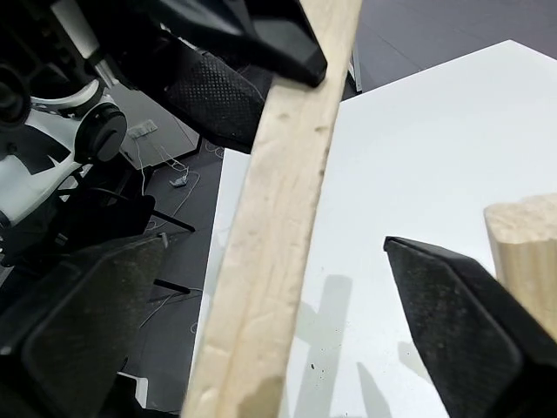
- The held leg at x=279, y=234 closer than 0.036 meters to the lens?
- no
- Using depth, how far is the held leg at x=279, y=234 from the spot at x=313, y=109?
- approximately 0.043 meters
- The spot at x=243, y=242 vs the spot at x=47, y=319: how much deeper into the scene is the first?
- approximately 0.026 meters
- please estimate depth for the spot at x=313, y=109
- approximately 0.085 meters
